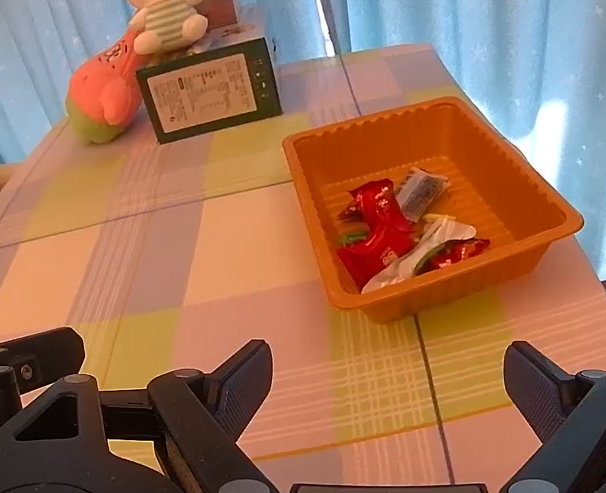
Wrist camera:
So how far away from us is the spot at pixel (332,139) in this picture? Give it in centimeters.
about 55cm

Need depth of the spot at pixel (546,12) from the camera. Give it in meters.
about 0.79m

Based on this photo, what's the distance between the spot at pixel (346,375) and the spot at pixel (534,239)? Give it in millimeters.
about 180mm

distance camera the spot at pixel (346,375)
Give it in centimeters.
about 38cm

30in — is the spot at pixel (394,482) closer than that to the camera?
yes

